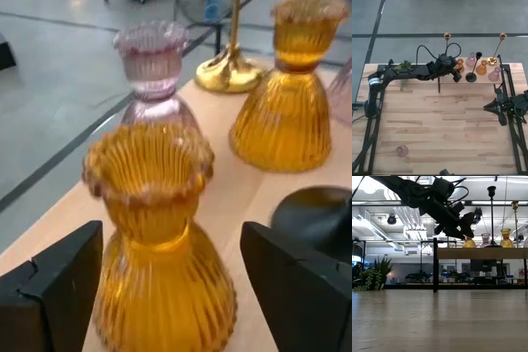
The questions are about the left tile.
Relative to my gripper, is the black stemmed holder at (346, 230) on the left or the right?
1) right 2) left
1

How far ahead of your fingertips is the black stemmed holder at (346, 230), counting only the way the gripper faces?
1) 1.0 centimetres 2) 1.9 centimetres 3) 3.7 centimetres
3

